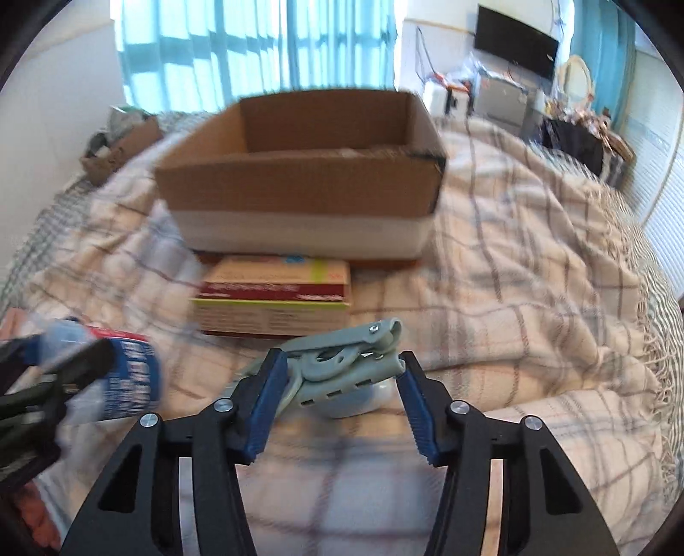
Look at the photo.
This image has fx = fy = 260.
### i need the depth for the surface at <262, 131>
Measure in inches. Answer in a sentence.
Seen from the camera, the surface at <262, 131> lies at a depth of 11.3 in.

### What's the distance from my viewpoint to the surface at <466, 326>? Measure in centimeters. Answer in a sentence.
Along the camera's viewing axis, the surface at <466, 326> is 15.5 cm out.

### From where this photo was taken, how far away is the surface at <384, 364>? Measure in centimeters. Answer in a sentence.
From the viewpoint of this photo, the surface at <384, 364> is 10.1 cm away.

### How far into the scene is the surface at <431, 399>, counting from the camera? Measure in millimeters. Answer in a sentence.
The range from the camera to the surface at <431, 399> is 81 mm.

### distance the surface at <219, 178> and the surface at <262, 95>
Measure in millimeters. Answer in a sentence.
Measured point to point, the surface at <219, 178> and the surface at <262, 95> are 186 mm apart.

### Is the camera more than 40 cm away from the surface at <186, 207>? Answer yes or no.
no

